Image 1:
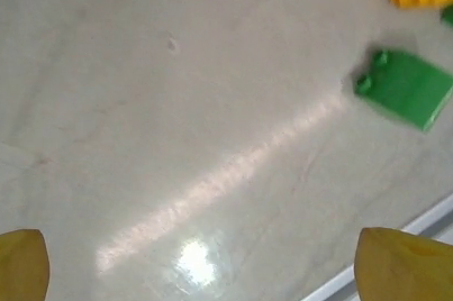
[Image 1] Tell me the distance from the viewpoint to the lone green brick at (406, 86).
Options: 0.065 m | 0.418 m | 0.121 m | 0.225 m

0.225 m

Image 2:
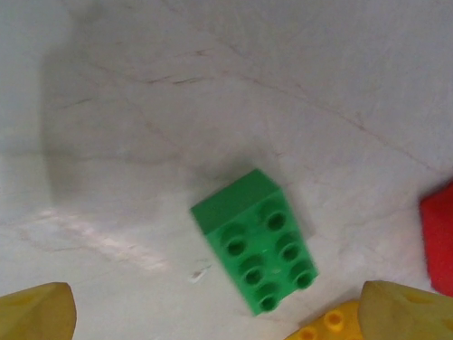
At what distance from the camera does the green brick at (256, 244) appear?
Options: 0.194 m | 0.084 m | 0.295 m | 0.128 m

0.128 m

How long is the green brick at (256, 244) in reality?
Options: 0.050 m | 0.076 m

0.050 m

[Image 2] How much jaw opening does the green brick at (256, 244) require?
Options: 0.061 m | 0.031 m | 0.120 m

0.031 m

